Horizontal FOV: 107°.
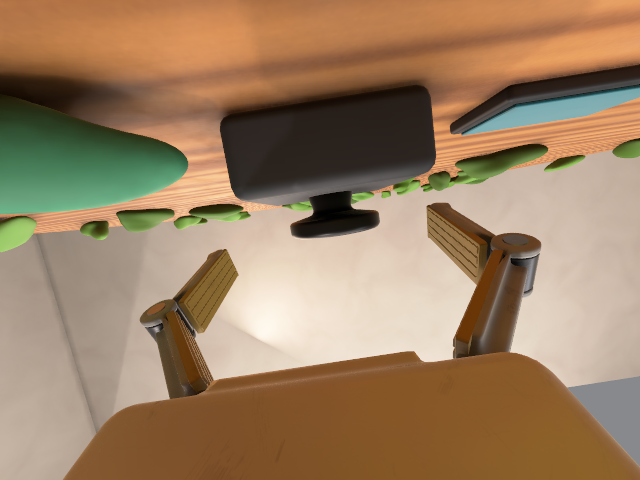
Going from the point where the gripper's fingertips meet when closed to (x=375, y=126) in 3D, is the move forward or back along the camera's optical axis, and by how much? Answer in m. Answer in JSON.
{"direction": "back", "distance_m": 0.056}

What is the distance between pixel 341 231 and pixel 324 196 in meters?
0.030

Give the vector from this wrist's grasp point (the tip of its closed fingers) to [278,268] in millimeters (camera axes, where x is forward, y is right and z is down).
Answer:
(1730, -339, 228)

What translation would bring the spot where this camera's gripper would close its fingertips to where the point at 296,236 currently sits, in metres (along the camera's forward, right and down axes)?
(-0.012, -0.020, -0.004)

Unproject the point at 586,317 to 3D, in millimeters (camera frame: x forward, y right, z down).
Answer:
(1996, 2256, 656)

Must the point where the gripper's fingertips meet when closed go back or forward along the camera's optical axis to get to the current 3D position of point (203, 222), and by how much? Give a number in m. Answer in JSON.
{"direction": "forward", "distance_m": 0.810}

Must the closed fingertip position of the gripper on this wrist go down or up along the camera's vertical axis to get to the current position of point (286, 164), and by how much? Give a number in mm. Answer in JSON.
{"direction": "up", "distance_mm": 39}

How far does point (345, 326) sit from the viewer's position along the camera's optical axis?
6.466 feet

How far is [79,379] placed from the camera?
1.985 meters

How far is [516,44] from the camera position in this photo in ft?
0.324

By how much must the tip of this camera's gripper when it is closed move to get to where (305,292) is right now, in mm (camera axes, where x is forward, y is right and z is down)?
(1758, -123, 428)

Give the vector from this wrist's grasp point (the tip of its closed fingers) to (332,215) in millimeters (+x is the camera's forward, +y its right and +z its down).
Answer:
(-20, 4, -18)

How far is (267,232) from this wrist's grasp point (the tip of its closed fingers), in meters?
1.746

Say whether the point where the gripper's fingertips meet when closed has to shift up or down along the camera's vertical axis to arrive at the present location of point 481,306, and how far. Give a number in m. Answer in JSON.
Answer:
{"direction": "down", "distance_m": 0.020}

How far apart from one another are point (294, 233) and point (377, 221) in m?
0.057

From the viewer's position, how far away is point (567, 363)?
204.4 centimetres

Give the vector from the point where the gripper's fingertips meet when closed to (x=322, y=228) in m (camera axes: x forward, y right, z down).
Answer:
(-0.027, -0.002, -0.009)

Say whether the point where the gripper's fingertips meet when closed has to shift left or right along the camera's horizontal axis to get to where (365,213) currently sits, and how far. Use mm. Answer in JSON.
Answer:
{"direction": "right", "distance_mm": 25}

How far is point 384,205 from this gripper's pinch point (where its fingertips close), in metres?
1.779

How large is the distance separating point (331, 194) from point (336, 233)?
1.17 inches
